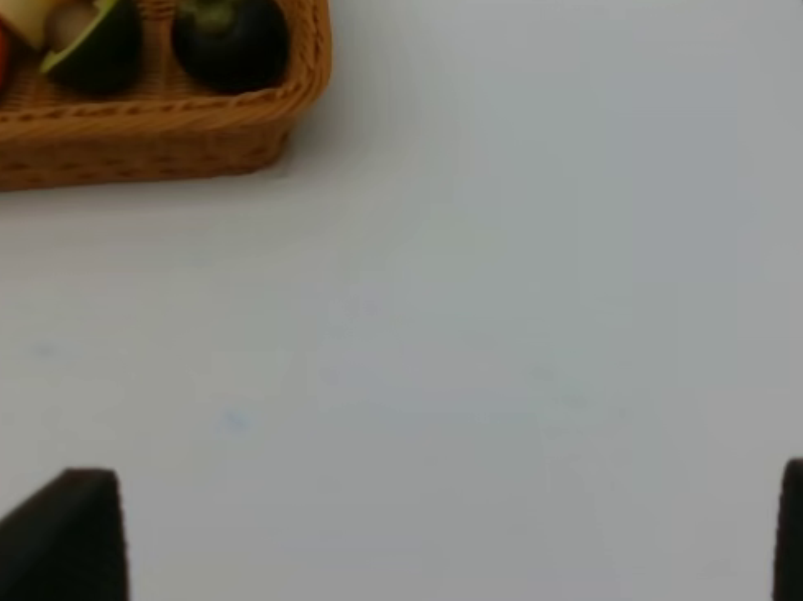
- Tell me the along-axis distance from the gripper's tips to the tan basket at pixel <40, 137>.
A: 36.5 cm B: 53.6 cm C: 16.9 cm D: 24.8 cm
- A: 36.5 cm
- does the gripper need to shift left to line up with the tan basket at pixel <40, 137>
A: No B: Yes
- B: Yes
